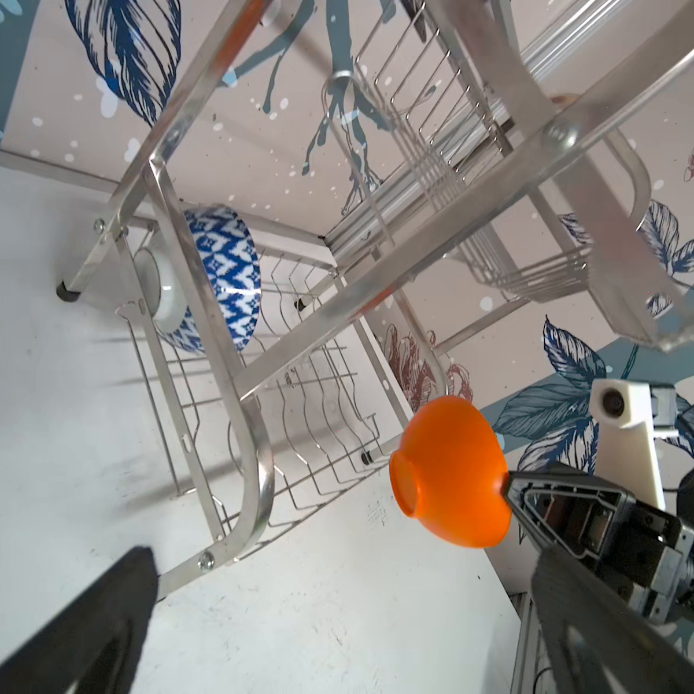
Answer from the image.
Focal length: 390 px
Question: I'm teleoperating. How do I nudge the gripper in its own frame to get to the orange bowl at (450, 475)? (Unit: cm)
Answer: 7.9 centimeters right; 11.7 centimeters down; 14.4 centimeters forward.

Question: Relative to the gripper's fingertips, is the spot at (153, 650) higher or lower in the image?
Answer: Lower.

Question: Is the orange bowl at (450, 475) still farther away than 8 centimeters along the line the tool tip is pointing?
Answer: Yes.

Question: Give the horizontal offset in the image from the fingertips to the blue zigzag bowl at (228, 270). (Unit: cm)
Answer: 7.5 centimeters left.

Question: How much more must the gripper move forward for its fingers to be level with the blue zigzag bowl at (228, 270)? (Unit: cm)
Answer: 19.8 centimeters.

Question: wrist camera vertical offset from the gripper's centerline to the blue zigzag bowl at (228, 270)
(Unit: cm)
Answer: 0.7 centimeters up.

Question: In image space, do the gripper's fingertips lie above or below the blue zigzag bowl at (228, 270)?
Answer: Below.

